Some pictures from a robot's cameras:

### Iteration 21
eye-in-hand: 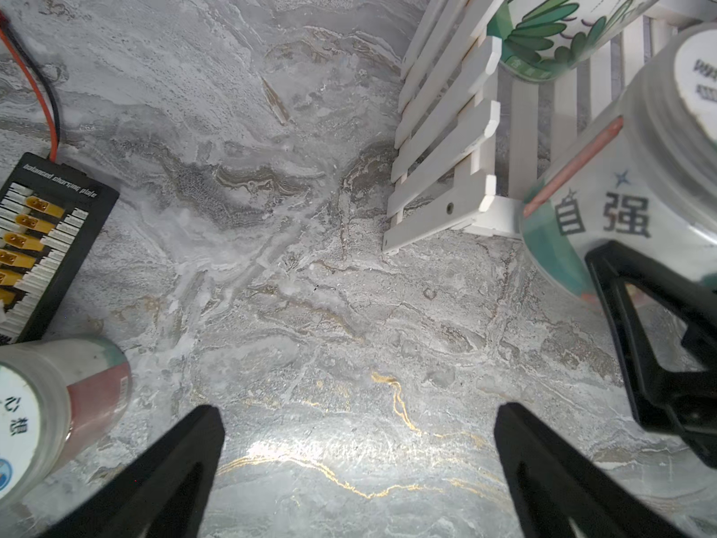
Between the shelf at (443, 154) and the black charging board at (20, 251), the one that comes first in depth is the shelf.
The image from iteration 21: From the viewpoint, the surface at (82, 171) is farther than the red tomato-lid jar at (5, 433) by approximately 9.2 cm.

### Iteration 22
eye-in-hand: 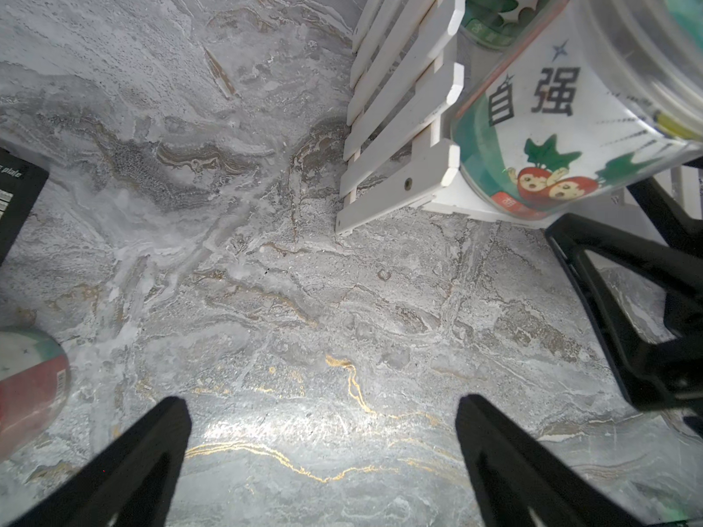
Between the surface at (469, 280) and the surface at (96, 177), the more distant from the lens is the surface at (469, 280).
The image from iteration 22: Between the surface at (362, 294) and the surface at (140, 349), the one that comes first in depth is the surface at (140, 349).
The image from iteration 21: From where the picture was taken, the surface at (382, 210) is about 30.9 cm away.
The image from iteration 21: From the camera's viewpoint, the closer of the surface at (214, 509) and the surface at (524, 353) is the surface at (214, 509).
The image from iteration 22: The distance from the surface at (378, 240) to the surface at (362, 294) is 5.3 cm.
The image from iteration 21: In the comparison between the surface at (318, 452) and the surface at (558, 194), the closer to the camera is the surface at (558, 194).
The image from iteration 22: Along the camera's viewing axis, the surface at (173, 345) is 23.6 cm out.
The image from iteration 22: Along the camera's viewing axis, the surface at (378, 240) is 30.4 cm out.
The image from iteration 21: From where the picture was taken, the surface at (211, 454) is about 9.6 cm away.
